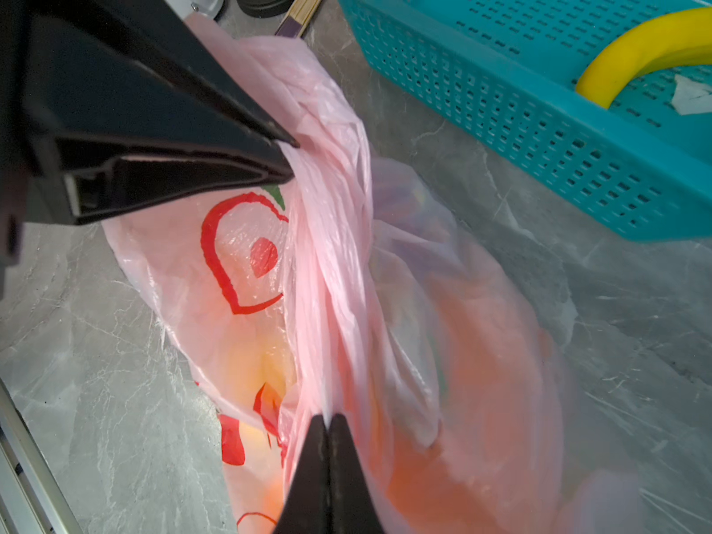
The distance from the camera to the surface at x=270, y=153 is 10 cm.
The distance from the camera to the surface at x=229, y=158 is 9 cm.
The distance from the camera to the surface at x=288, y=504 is 6 cm.
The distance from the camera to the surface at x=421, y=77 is 25 cm.
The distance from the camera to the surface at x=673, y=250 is 23 cm.
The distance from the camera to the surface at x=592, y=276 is 23 cm.
